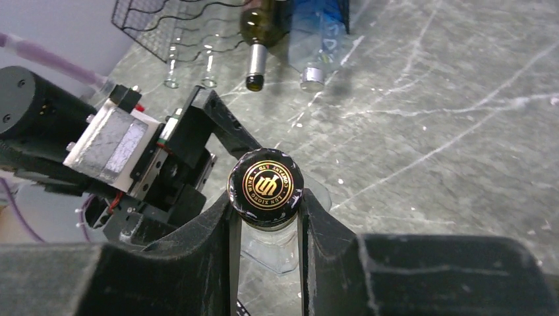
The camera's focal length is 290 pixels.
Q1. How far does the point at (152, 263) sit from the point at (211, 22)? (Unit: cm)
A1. 64.8

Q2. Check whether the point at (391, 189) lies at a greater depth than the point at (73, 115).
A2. yep

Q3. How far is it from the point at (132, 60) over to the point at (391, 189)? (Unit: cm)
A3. 64.7

